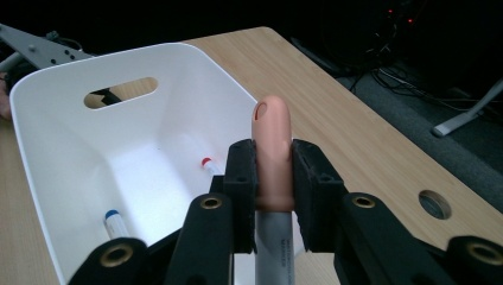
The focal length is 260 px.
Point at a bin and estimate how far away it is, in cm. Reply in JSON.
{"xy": [52, 137], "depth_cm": 25.5}
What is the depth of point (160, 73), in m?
0.30
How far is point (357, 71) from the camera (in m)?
1.70
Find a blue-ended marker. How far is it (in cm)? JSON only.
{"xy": [115, 222], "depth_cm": 28.2}
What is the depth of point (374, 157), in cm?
42.6
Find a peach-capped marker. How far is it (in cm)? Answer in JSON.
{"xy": [272, 121], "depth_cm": 10.2}
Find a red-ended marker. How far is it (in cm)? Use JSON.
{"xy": [208, 164], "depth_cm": 34.3}
